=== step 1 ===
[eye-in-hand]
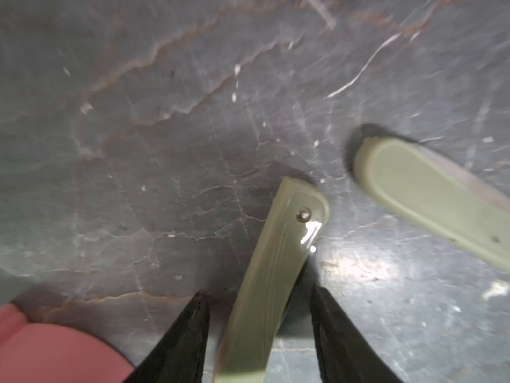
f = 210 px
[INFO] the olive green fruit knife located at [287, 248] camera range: 85 mm
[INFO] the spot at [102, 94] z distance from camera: 85 mm
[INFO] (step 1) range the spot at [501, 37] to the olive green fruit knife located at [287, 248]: 110 mm
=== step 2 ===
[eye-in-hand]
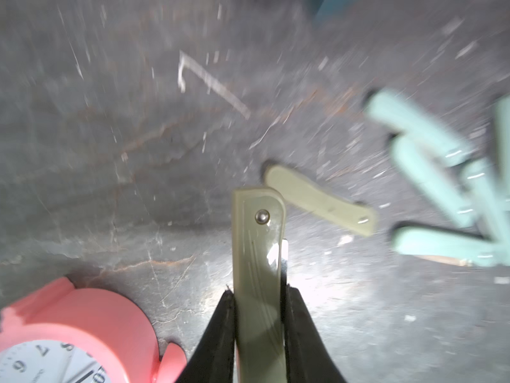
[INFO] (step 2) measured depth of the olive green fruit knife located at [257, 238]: 80 mm
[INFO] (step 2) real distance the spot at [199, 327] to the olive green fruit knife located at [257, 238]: 138 mm
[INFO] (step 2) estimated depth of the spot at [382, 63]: 181 mm
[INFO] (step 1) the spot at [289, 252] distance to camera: 85 mm
